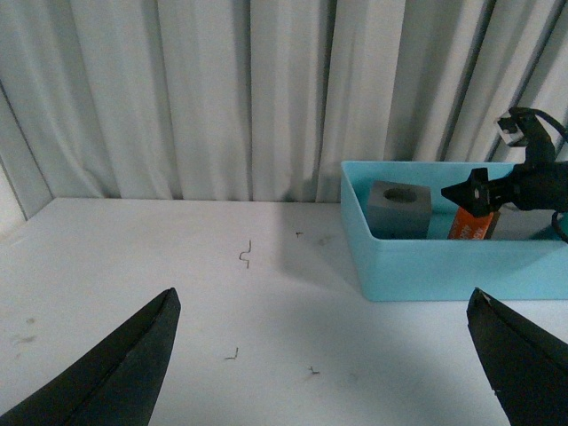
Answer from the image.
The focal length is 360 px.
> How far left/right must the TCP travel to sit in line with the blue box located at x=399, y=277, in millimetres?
Right by 133 mm.
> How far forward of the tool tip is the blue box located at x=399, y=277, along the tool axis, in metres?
About 0.259 m.
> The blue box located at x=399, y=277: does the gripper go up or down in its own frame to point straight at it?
Down.
